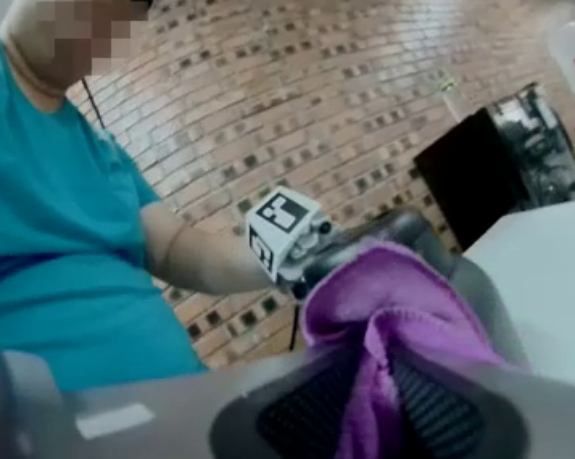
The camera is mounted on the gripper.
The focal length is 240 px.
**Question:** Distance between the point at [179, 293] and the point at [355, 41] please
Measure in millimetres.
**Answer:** Roughly 1163 mm.

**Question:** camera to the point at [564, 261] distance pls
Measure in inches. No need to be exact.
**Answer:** Roughly 8 in.

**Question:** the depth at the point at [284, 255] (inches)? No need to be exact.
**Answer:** Roughly 11 in.

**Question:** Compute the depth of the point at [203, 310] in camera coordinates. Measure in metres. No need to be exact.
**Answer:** Roughly 0.78 m.

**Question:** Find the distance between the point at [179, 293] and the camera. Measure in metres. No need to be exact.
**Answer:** Roughly 0.78 m.

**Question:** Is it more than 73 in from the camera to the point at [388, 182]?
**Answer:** No.

